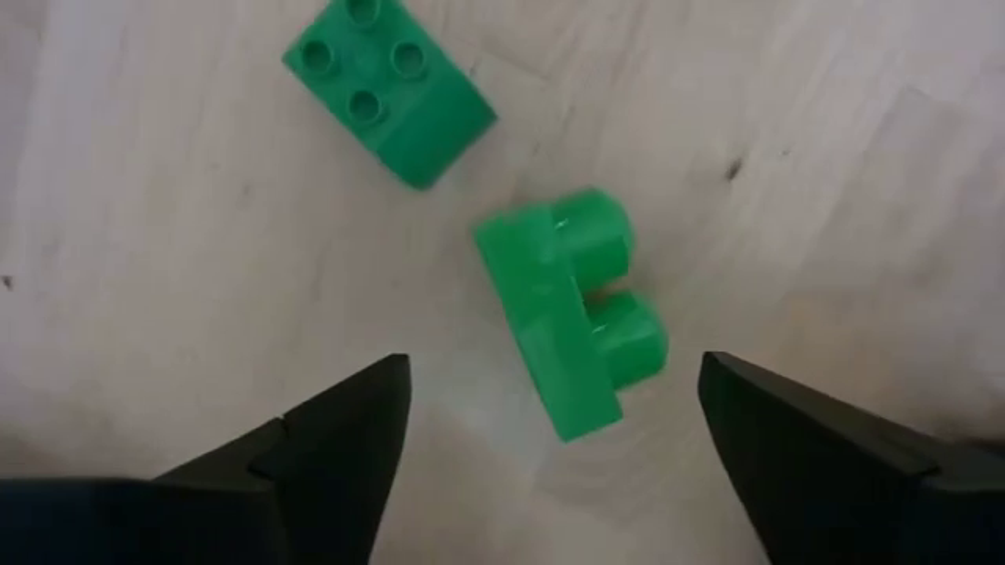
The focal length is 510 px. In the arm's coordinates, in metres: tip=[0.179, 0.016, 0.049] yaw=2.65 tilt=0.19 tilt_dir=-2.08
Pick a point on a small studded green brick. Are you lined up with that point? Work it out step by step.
Small studded green brick: pixel (365, 57)
Spot straight below the gripper: (546, 344)
Offset right in the image: about -0.046 m
Offset up in the image: about 0.073 m
Image right, in the arm's axes = (cos(yaw), sin(yaw)) = (cos(2.65), sin(2.65)) = (-0.882, 0.472)
Image up, in the arm's axes = (-sin(yaw), cos(yaw)) = (-0.472, -0.882)
Move = offset right * image right + offset up * image up = -0.046 * (-0.882, 0.472) + 0.073 * (-0.472, -0.882) = (0.006, -0.086) m
Goal = tip + move = (0.179, 0.016) + (0.006, -0.086) = (0.185, -0.070) m
Length of the move = sqrt(0.006^2 + (-0.086)^2) = 0.086 m
Lined up (within 0.02 m)? 0.086 >= 0.02, so no
